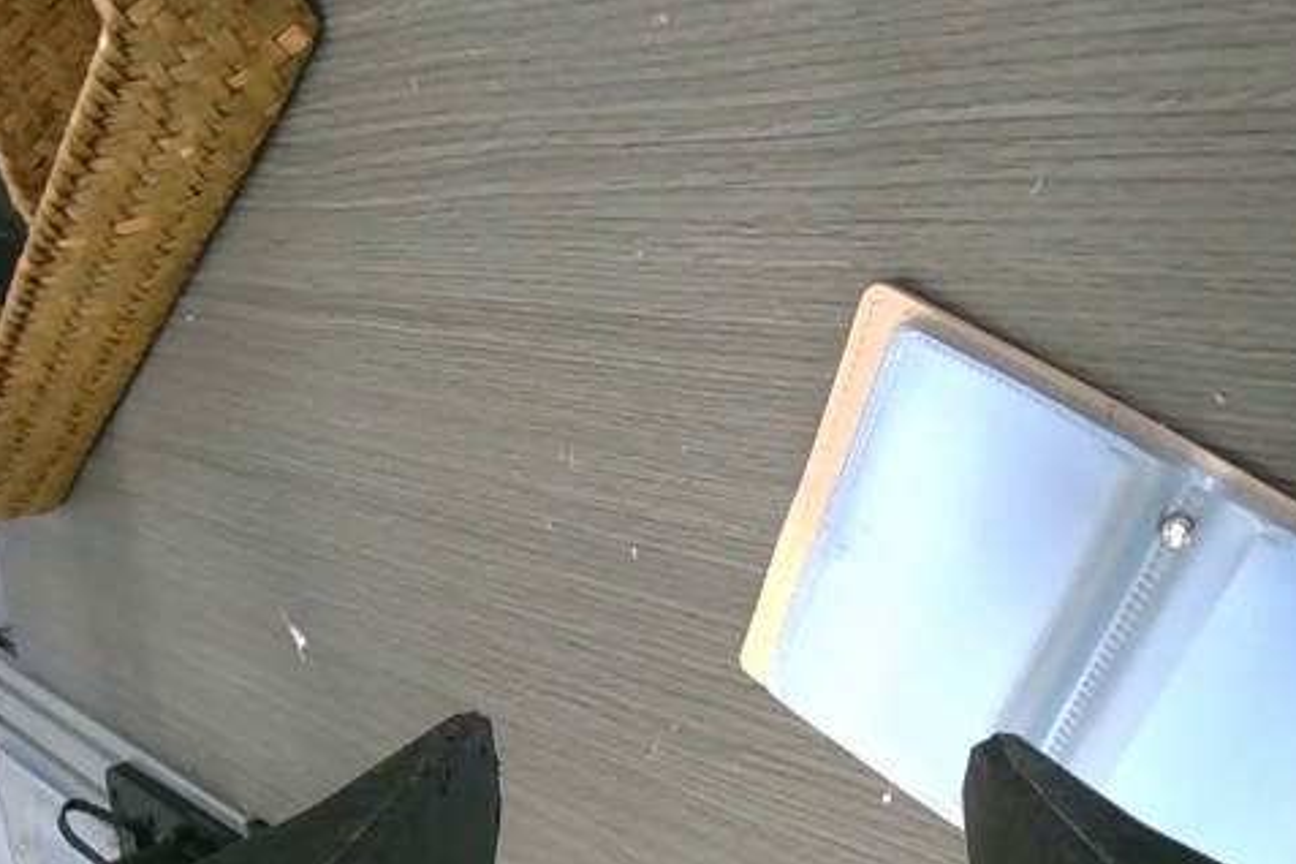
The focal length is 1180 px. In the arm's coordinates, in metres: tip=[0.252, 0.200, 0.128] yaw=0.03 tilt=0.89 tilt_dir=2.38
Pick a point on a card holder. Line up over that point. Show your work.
Card holder: at (1047, 580)
Where the gripper would land: (1096, 578)
Error right in the picture ≈ -0.010 m
Error up in the picture ≈ -0.002 m
Picture right, in the arm's axes = (cos(yaw), sin(yaw)) = (cos(0.03), sin(0.03)) = (1.000, 0.030)
Picture up, in the arm's axes = (-sin(yaw), cos(yaw)) = (-0.030, 1.000)
Move = error right * picture right + error up * picture up = -0.010 * (1.000, 0.030) + (-0.002) * (-0.030, 1.000) = (-0.010, -0.002) m
Goal = tip + move = (0.252, 0.200) + (-0.010, -0.002) = (0.242, 0.198) m
Length of the move = sqrt((-0.010)^2 + (-0.002)^2) = 0.010 m
Lined up before the move (within 0.02 m)? 0.010 < 0.02, so yes
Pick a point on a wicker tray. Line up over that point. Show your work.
Wicker tray: at (118, 61)
Where the gripper would land: (1096, 578)
Error right in the picture ≈ -0.265 m
Error up in the picture ≈ 0.110 m
Picture right, in the arm's axes = (cos(yaw), sin(yaw)) = (cos(0.03), sin(0.03)) = (1.000, 0.030)
Picture up, in the arm's axes = (-sin(yaw), cos(yaw)) = (-0.030, 1.000)
Move = error right * picture right + error up * picture up = -0.265 * (1.000, 0.030) + 0.110 * (-0.030, 1.000) = (-0.268, 0.102) m
Goal = tip + move = (0.252, 0.200) + (-0.268, 0.102) = (-0.016, 0.302) m
Length of the move = sqrt((-0.268)^2 + 0.102^2) = 0.287 m
Lined up before the move (within 0.02 m)? 0.287 >= 0.02, so no
